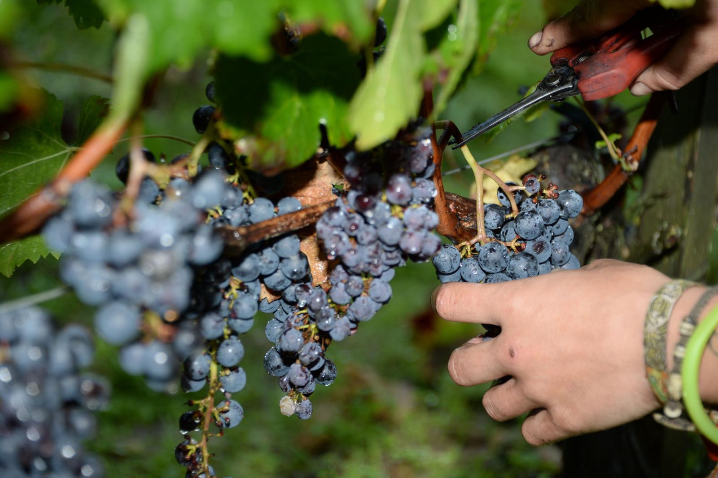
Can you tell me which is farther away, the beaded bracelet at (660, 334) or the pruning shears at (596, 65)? pruning shears
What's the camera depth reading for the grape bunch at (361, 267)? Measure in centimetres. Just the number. 40.1
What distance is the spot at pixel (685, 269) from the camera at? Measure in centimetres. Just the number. 71.8
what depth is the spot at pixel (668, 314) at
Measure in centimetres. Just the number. 40.1
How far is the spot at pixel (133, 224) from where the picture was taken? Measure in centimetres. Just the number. 33.0
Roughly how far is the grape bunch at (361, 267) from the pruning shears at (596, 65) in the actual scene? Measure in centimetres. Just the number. 21.1
